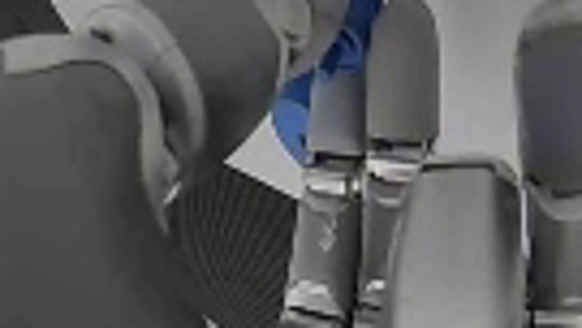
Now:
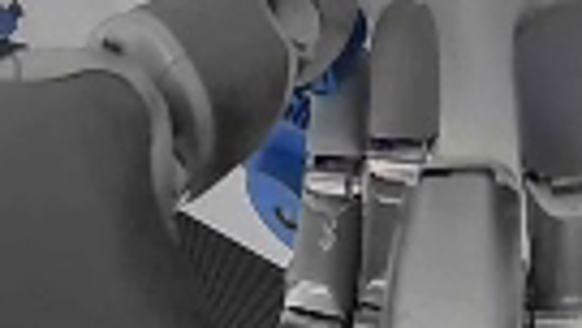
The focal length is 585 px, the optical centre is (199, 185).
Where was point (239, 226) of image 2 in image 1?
[265, 163]
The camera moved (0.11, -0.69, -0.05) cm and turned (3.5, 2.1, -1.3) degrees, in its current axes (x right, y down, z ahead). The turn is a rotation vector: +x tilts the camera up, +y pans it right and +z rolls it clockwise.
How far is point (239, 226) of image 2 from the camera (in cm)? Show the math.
Same point in image 1: (265, 163)
Lens distortion: too large to triangulate
Depth: about 26.7 cm
